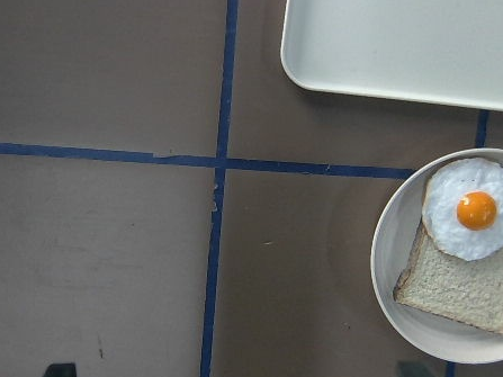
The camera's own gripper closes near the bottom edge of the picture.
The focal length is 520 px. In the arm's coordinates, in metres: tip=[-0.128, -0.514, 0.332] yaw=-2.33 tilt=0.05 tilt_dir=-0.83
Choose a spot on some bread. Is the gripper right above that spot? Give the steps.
Bread: at (474, 293)
Spot straight below the gripper: (205, 228)
Offset right in the image ≈ 0.247 m
Offset up in the image ≈ -0.064 m
Image right, in the arm's axes = (cos(yaw), sin(yaw)) = (cos(-2.33), sin(-2.33)) = (-0.688, -0.725)
Image up, in the arm's axes = (-sin(yaw), cos(yaw)) = (0.725, -0.688)
Move = offset right × image right + offset up × image up = 0.247 × (-0.688, -0.725) + (-0.064) × (0.725, -0.688) = (-0.216, -0.135) m
Goal = tip + move = (-0.128, -0.514) + (-0.216, -0.135) = (-0.344, -0.649) m
Distance to move = √((-0.216)² + (-0.135)²) = 0.255 m
Lined up (within 0.02 m)? 0.255 ≥ 0.02, so no
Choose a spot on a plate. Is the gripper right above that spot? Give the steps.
Plate: at (447, 339)
Spot straight below the gripper: (205, 228)
Offset right in the image ≈ 0.224 m
Offset up in the image ≈ -0.108 m
Image right, in the arm's axes = (cos(yaw), sin(yaw)) = (cos(-2.33), sin(-2.33)) = (-0.688, -0.725)
Image up, in the arm's axes = (-sin(yaw), cos(yaw)) = (0.725, -0.688)
Move = offset right × image right + offset up × image up = 0.224 × (-0.688, -0.725) + (-0.108) × (0.725, -0.688) = (-0.232, -0.088) m
Goal = tip + move = (-0.128, -0.514) + (-0.232, -0.088) = (-0.360, -0.602) m
Distance to move = √((-0.232)² + (-0.088)²) = 0.248 m
Lined up (within 0.02 m)? 0.248 ≥ 0.02, so no
